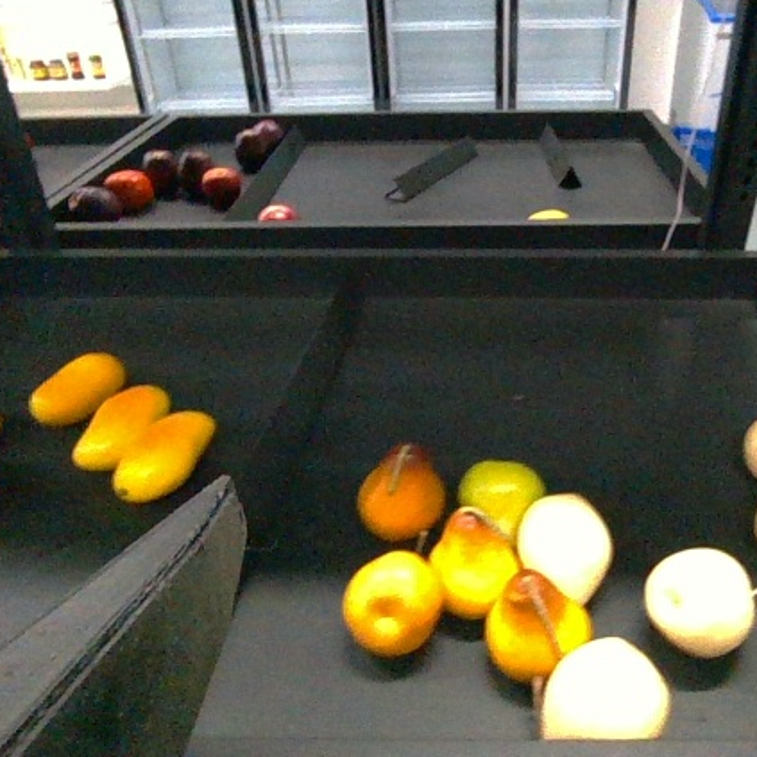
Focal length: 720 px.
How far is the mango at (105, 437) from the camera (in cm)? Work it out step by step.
Actual span ≈ 12.0 cm
Opposite edges: (78, 466), (155, 386)
Apparent span = √((155 − 78)² + (466 − 386)²) = 111 px
Depth = focal length × actual span / apparent span = 720 × 12.0 / 111 = 77.8 cm
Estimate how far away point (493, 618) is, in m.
0.536
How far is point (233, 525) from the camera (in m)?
0.096
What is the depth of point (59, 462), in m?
0.749
